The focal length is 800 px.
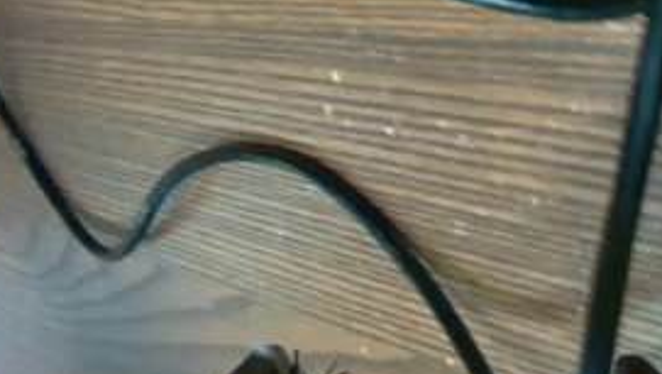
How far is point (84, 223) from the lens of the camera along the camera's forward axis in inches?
13.29

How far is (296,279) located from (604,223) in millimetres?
113

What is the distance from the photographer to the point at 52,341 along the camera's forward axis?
41.6 cm

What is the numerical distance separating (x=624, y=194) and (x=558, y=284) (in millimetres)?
33

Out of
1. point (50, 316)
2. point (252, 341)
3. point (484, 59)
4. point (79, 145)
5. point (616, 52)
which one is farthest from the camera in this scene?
point (50, 316)

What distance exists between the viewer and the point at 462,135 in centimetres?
17.8

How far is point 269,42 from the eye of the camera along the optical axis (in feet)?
0.699

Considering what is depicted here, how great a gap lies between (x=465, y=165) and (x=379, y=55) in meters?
0.033

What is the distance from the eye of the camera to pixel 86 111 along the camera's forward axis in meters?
0.299

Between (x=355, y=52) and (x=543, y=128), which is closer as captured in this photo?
(x=543, y=128)

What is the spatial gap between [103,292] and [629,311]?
0.791 ft

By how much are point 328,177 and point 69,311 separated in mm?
210

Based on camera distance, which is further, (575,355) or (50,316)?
(50,316)

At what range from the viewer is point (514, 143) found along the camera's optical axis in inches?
6.63

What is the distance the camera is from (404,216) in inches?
8.00

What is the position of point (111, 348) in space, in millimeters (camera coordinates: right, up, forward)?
(-91, -68, 369)

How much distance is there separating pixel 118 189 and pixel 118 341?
84 millimetres

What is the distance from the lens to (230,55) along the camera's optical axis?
0.227 meters

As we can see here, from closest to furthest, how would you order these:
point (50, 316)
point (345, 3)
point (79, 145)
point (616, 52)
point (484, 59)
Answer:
point (616, 52), point (484, 59), point (345, 3), point (79, 145), point (50, 316)

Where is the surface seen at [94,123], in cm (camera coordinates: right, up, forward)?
(-8.2, 2.4, 29.9)

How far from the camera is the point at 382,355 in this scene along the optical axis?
0.233 metres

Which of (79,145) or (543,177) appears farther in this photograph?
(79,145)

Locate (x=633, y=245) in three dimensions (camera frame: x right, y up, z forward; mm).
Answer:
(62, -12, 156)
